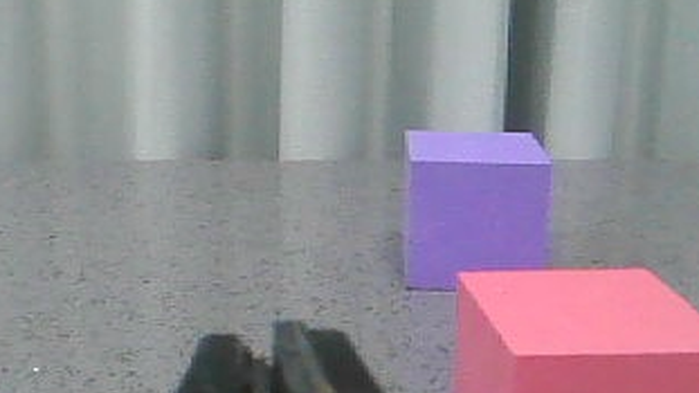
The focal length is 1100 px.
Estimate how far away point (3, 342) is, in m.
0.438
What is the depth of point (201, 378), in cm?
10.3
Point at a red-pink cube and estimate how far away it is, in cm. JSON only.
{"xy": [596, 385], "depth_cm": 28.5}
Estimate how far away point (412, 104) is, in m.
0.734
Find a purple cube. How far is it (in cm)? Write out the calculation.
Position in the image: (477, 187)
Edges: (407, 209), (549, 209)
Apparent size = 549 − 407 = 142 px
Real size ≈ 6.1 cm
Distance from the camera = focal length × real size / apparent size = 1100 × 6.1 / 142 = 47.3 cm
